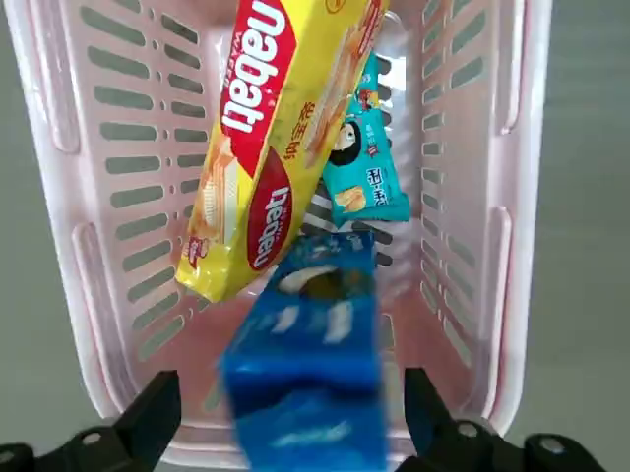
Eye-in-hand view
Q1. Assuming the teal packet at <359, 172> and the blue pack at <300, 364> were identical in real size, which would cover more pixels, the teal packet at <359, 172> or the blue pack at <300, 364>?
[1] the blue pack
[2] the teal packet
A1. [1] the blue pack

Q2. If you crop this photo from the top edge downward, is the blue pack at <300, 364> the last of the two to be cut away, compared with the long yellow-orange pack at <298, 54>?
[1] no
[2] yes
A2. [2] yes

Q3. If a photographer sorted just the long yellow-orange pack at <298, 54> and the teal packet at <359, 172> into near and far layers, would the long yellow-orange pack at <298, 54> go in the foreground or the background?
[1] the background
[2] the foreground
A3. [2] the foreground

